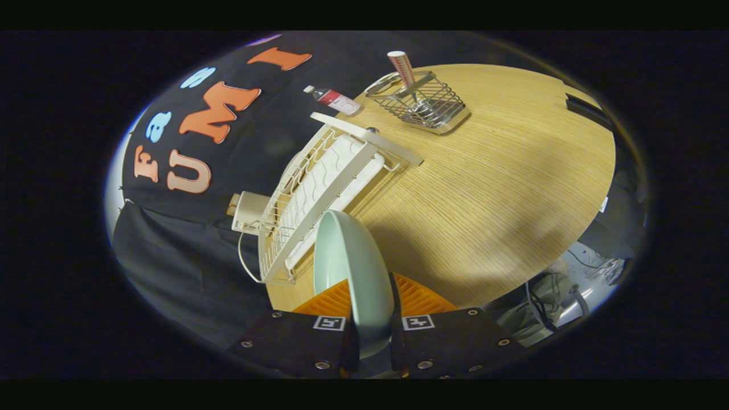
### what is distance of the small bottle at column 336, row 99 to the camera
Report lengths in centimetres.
I'd estimate 40.0 centimetres.

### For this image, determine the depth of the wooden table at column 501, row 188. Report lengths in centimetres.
14.9 centimetres.

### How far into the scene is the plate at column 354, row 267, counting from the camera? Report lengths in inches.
Close to 3.8 inches.

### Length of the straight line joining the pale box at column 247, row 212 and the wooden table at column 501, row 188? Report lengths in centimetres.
Looks like 66.0 centimetres.

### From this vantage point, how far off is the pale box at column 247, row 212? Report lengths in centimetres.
53.1 centimetres, roughly.

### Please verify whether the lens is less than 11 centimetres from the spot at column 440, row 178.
No

